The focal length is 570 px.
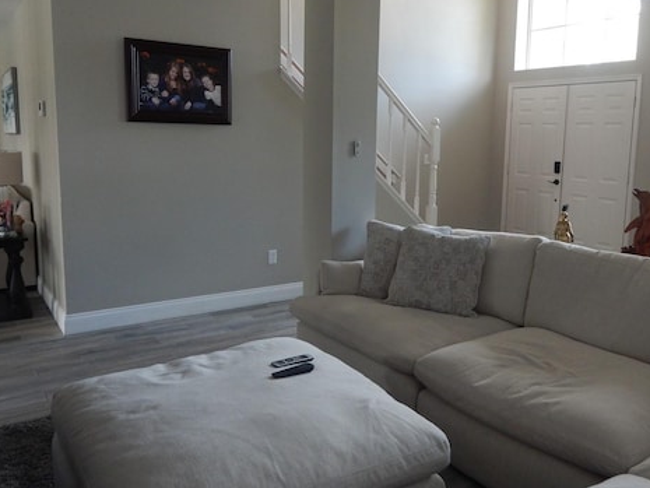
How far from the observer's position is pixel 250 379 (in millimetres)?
2016

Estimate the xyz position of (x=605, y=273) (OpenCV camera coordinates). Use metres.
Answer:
(1.22, 0.13, 2.41)

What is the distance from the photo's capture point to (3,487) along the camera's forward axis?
225 cm

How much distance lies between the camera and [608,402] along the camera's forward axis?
183cm

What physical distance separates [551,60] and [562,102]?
55 cm

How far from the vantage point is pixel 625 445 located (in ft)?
5.41

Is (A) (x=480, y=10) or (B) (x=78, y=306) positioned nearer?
(B) (x=78, y=306)

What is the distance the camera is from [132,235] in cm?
411

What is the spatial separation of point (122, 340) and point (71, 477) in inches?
83.2

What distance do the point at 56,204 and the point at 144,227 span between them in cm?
57

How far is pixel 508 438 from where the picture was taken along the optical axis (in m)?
2.02

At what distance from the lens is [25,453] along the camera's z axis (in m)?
2.49

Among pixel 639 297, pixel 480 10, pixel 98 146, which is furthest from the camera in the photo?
pixel 480 10

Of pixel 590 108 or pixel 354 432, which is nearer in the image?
pixel 354 432

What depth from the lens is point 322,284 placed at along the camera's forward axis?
3372mm

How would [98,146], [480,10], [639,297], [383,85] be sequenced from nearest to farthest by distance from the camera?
1. [639,297]
2. [98,146]
3. [383,85]
4. [480,10]

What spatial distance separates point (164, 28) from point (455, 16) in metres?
3.64

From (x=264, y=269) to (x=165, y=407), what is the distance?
2.89m

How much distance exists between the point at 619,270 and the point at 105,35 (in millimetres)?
3376

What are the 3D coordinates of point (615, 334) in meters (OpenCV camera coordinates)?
(1.19, 0.37, 2.28)

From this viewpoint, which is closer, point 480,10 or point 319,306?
point 319,306

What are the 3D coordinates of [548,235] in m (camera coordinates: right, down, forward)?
(2.53, -0.09, 6.32)

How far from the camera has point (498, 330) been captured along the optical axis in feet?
8.76
